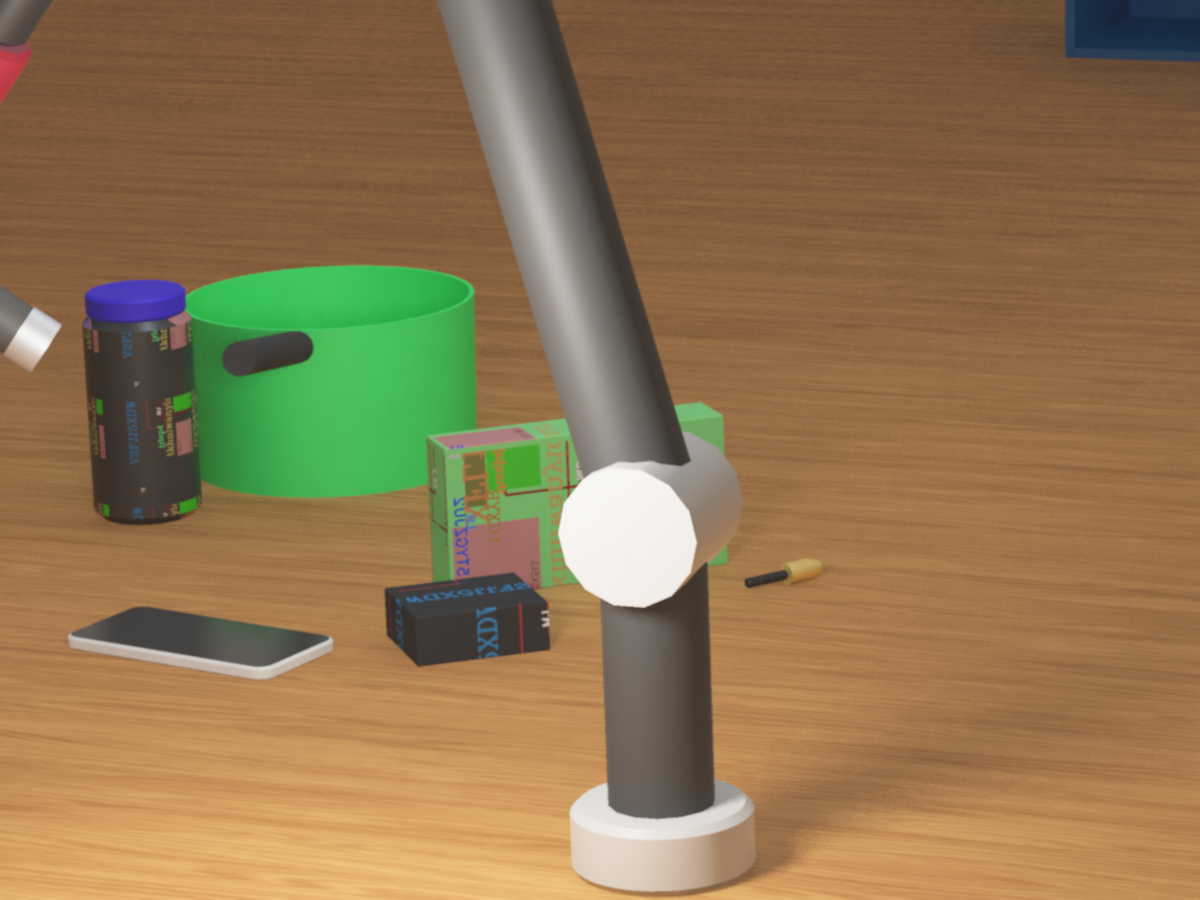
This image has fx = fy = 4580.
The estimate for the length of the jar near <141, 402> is 0.16 meters.
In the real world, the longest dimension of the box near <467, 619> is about 0.10 meters.
